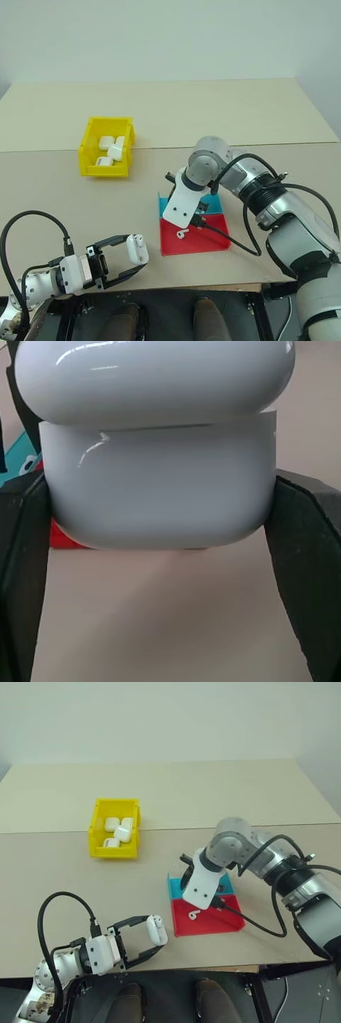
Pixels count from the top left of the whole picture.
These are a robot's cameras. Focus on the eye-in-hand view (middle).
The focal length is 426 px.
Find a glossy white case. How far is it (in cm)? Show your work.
Location: (156, 422)
Edge pixels: (40, 440), (276, 419)
Apparent span = √((276 − 40)² + (440 − 419)²) = 237 px
Actual span ≈ 4.7 cm
Distance from the camera = focal length × actual span ÷ apparent span = 426 × 4.7 ÷ 237 = 8.4 cm
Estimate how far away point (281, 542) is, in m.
0.086
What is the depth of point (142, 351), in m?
0.070
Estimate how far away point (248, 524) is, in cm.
8.4
